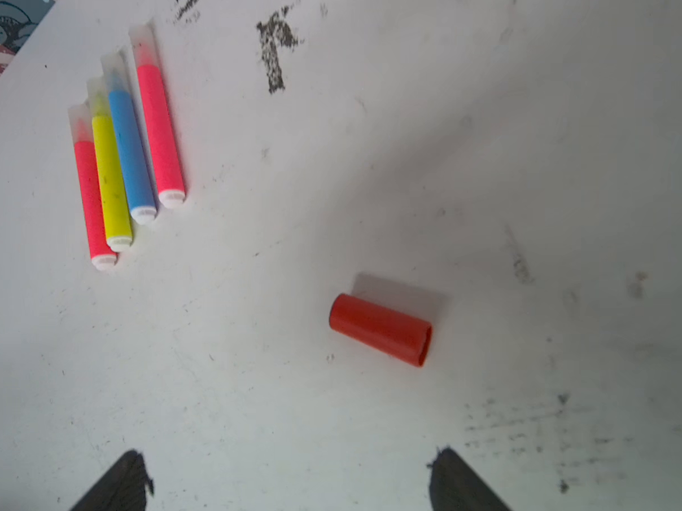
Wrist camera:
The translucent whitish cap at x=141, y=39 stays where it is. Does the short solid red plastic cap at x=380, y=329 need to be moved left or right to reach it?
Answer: Left.
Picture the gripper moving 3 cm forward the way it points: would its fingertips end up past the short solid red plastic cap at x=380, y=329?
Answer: No.
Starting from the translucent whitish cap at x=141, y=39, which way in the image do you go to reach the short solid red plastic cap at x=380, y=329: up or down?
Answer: Down.
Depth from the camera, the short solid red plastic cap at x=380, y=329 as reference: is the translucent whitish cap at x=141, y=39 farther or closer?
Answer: Farther.
